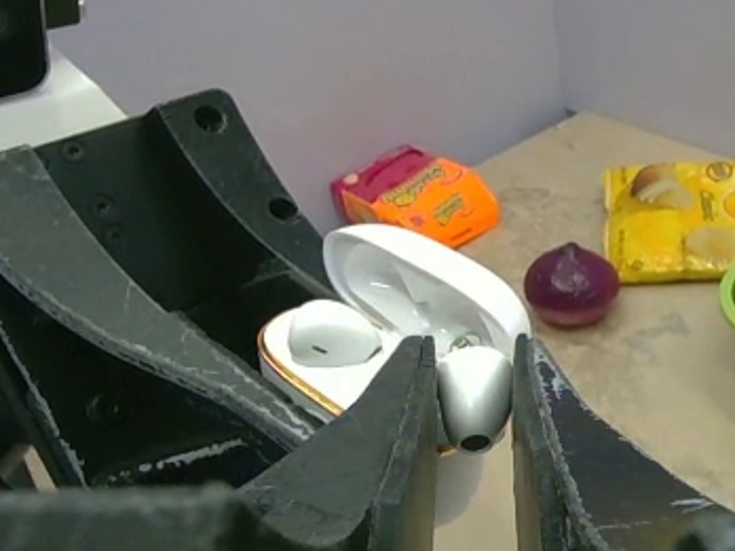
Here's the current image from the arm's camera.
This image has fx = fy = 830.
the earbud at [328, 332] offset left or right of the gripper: Left by 29 millimeters
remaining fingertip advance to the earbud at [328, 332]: 10 millimeters
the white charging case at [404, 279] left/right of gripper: Left
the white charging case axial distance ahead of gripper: 21 millimeters
